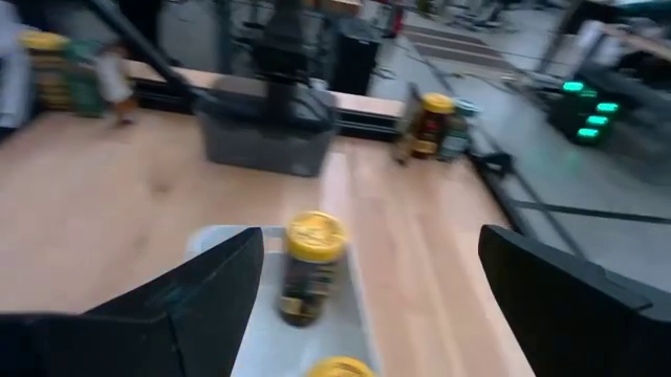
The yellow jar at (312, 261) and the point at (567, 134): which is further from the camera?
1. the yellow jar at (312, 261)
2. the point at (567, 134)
2
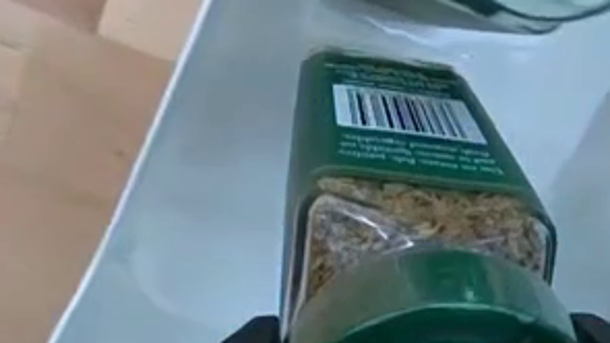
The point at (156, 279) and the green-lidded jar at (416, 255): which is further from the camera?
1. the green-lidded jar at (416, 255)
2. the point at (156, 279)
2
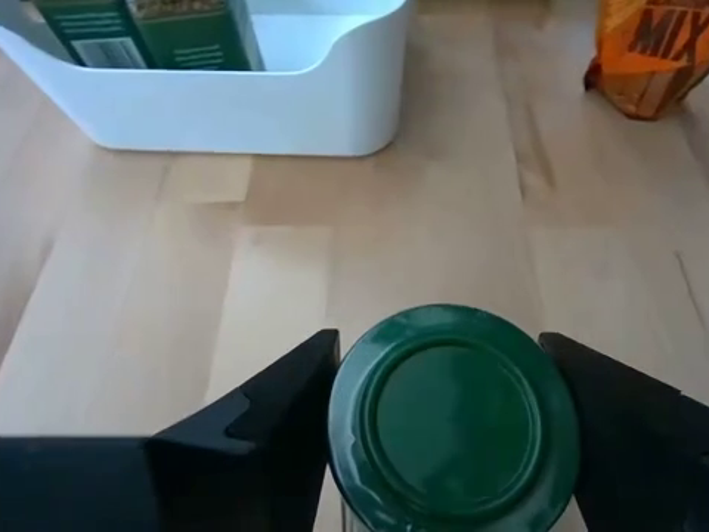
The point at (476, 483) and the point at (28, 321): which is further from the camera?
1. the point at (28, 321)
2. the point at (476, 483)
1
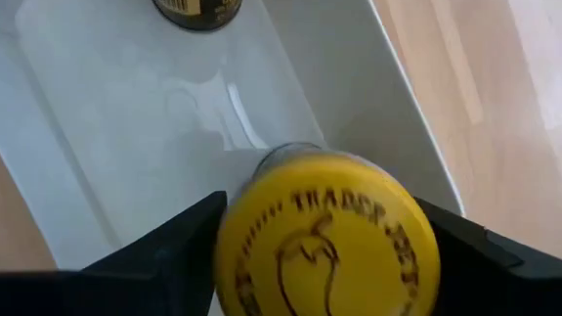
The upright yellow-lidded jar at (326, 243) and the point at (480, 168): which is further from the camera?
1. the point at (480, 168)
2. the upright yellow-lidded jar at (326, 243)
1
